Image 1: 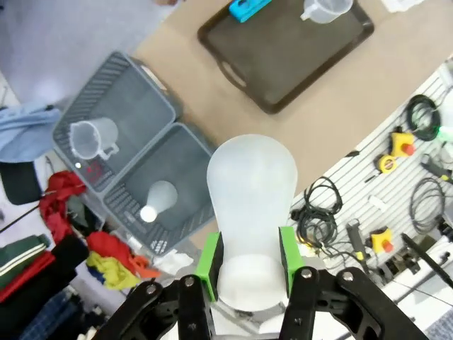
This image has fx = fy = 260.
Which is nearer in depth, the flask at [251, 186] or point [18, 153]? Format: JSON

{"estimate": "flask at [251, 186]"}

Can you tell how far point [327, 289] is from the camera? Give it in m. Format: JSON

{"estimate_m": 0.096}

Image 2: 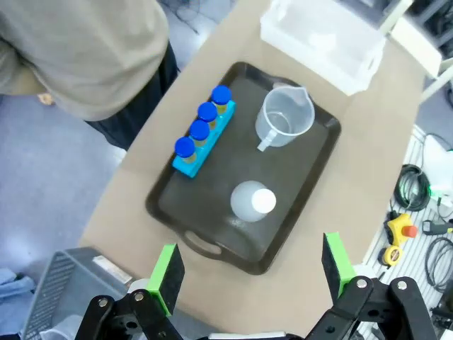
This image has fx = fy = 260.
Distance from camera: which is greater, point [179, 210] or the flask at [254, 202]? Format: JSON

{"estimate": "point [179, 210]"}

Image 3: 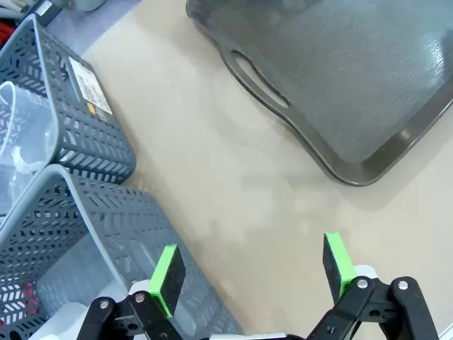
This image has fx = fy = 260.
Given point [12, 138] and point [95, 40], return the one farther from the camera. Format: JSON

{"estimate": "point [95, 40]"}

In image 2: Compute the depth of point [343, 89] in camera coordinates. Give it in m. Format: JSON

{"estimate_m": 0.565}

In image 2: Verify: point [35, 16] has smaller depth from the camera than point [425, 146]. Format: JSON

{"estimate": true}

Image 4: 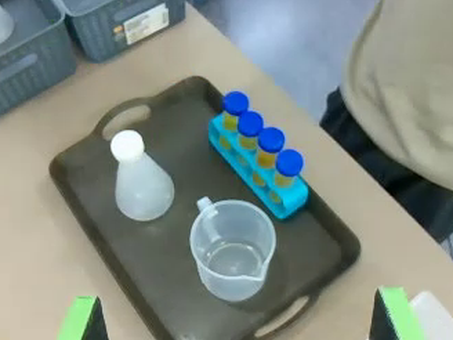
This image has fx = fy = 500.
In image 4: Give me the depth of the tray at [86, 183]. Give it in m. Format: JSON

{"estimate_m": 0.729}

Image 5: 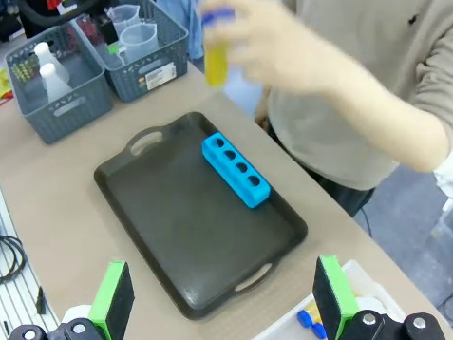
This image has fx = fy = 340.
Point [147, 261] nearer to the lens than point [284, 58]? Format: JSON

{"estimate": false}

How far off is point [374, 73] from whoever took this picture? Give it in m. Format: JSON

{"estimate_m": 0.527}

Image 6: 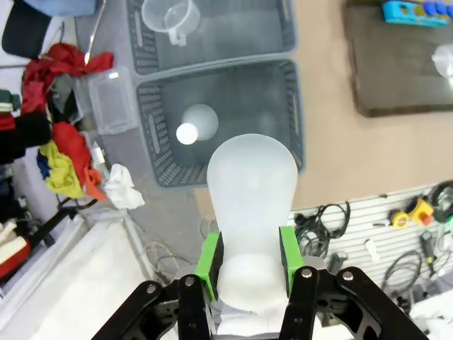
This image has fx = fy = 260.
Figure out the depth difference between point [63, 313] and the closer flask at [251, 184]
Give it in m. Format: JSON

{"estimate_m": 0.806}

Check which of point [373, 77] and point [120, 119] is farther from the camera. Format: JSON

{"estimate": "point [120, 119]"}

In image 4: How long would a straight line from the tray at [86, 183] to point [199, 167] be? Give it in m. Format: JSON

{"estimate_m": 0.171}

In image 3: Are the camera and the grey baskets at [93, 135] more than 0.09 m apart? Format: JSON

{"estimate": true}

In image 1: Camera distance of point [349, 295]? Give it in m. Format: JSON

{"estimate_m": 0.087}

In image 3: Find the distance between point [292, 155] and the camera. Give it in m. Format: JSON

{"estimate_m": 0.242}

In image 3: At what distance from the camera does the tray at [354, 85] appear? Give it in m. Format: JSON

{"estimate_m": 0.229}

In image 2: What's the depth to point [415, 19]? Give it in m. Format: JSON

{"estimate_m": 1.548}

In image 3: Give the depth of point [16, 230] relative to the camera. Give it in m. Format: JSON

{"estimate_m": 0.172}

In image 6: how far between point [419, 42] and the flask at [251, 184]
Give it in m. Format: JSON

{"estimate_m": 0.626}

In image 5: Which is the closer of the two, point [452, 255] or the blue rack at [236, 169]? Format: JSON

{"estimate": "blue rack at [236, 169]"}

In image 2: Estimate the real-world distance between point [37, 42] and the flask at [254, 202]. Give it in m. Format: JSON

{"estimate_m": 0.438}

